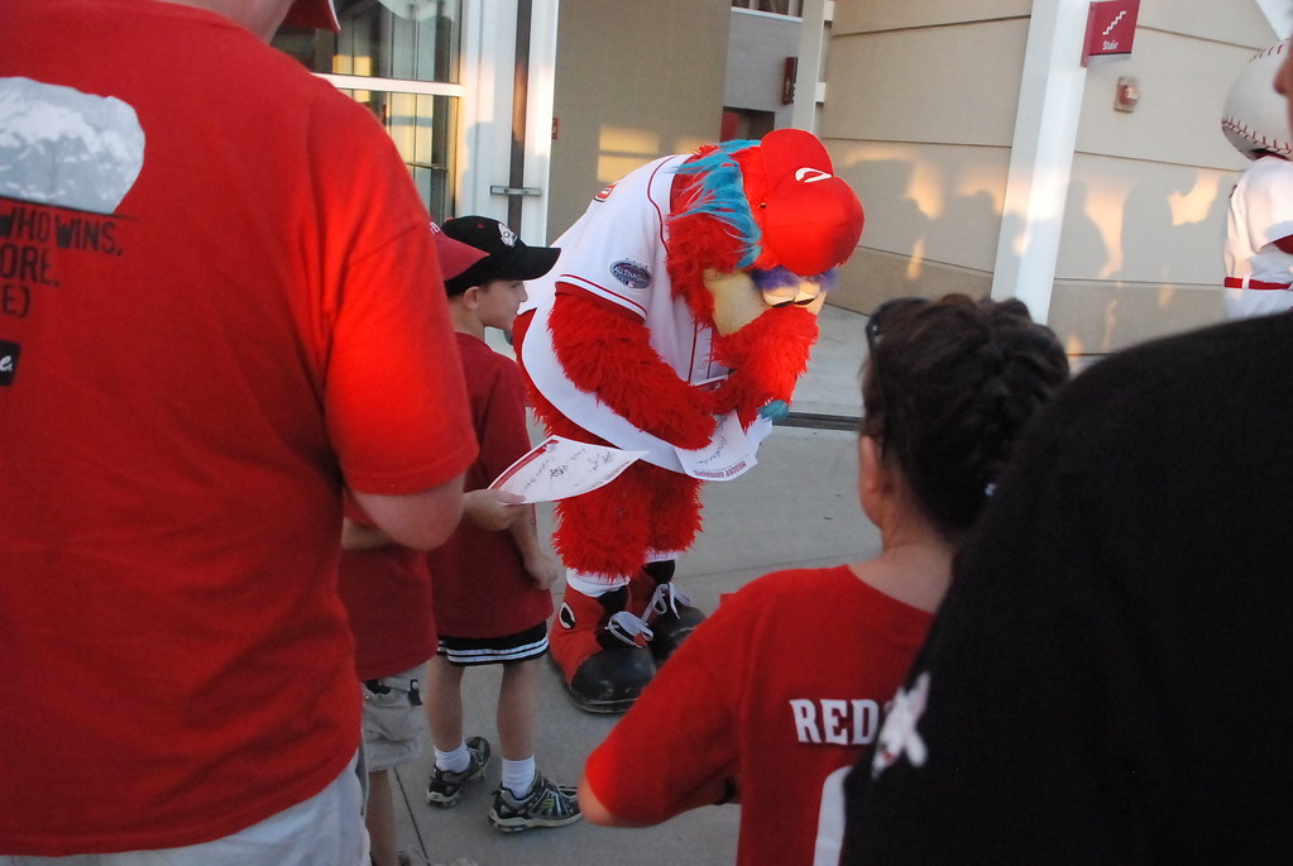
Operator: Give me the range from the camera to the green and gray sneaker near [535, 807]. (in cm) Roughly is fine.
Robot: 349 cm
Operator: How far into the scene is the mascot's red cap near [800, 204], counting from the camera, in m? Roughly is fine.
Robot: 3.57 m
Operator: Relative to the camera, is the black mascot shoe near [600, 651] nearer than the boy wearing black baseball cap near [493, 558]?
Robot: No
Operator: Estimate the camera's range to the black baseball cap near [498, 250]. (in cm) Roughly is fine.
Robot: 335 cm
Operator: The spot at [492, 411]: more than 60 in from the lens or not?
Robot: Yes
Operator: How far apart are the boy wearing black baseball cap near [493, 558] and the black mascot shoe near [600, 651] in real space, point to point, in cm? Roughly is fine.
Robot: 78 cm
